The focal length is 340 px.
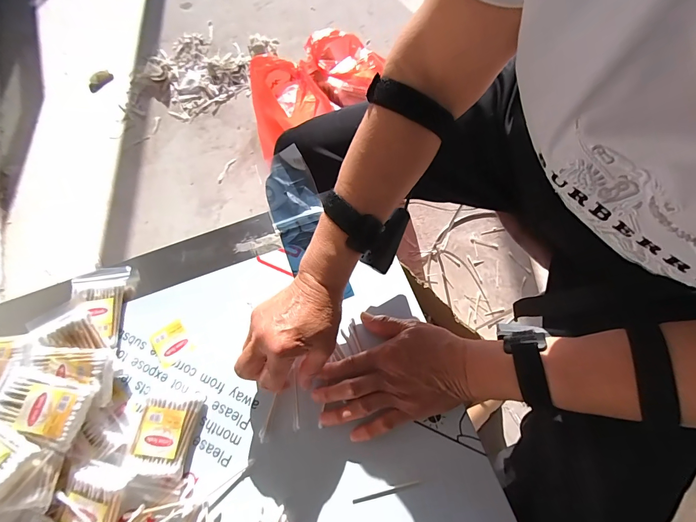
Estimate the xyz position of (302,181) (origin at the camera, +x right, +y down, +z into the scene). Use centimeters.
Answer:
(-6.0, -10.4, 44.8)

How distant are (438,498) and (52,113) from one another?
150.9 cm

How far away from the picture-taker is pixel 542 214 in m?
0.38

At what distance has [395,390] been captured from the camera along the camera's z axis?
1.100ft

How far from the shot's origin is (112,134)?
107.8cm

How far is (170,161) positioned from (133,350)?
2.687 feet

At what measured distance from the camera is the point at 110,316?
386mm

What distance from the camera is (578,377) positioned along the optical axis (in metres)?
0.28

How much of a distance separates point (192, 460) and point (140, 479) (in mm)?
46

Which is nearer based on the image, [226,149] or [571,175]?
[571,175]

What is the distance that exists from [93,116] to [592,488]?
4.864 feet

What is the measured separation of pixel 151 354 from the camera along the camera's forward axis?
0.38m

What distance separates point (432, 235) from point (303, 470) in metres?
0.69

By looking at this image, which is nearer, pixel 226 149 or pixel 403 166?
pixel 403 166

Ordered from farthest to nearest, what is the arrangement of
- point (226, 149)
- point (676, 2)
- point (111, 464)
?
point (226, 149), point (111, 464), point (676, 2)

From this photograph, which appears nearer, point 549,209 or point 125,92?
point 549,209

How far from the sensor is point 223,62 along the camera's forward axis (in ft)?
3.68

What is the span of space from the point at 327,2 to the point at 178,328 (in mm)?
1305

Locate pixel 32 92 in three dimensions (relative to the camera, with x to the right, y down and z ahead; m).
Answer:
(-1.051, -0.563, 1.137)

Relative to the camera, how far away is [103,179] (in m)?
1.06

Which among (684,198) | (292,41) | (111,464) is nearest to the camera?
(684,198)

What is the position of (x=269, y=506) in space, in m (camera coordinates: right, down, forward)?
(-0.075, 0.235, 0.327)

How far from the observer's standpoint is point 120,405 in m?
0.36
